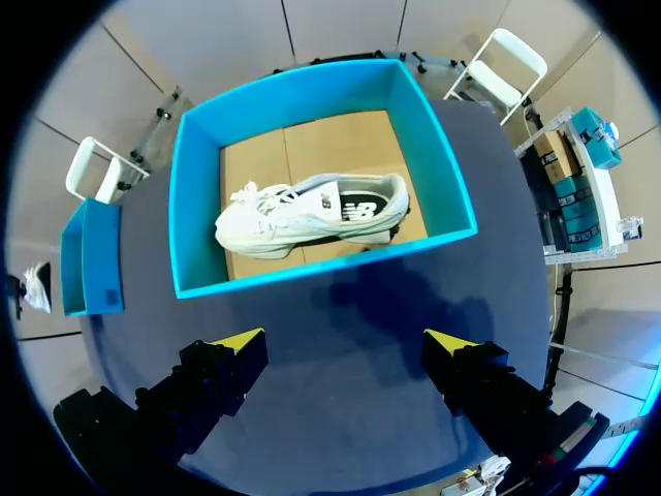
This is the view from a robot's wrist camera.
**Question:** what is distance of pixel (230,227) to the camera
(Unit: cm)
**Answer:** Maybe 28.3 centimeters.

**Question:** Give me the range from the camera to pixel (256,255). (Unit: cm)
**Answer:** Around 31.8 centimeters.

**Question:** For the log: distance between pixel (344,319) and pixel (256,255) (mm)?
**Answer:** Looks like 173 millimeters.

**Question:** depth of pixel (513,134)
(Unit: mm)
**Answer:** I'd estimate 1235 millimeters.

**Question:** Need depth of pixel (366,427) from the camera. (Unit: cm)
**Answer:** Maybe 32.4 centimeters.

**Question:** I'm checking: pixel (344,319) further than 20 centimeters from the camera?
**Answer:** Yep.

